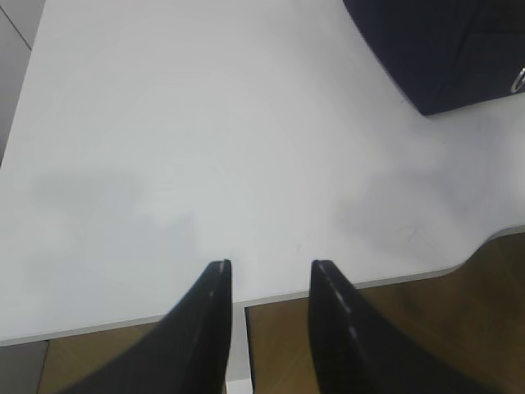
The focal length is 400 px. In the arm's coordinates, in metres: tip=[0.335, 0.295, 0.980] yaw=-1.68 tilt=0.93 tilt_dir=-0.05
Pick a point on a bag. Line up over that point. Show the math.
Bag: at (443, 48)
Where the gripper would land: (286, 375)
Gap right in the picture ≈ 0.122 m
Gap up in the picture ≈ 0.212 m
Picture right, in the arm's axes = (cos(yaw), sin(yaw)) = (cos(-1.68), sin(-1.68)) = (-0.109, -0.994)
Picture up, in the arm's axes = (-sin(yaw), cos(yaw)) = (0.994, -0.109)
Move = gap right × picture right + gap up × picture up = 0.122 × (-0.109, -0.994) + 0.212 × (0.994, -0.109) = (0.197, -0.144) m
Target = tip + move = (0.335, 0.295) + (0.197, -0.144) = (0.532, 0.151) m
Length of the move = √(0.197² + (-0.144)²) = 0.244 m
Lined up already (within 0.02 m)? 0.244 ≥ 0.02, so no
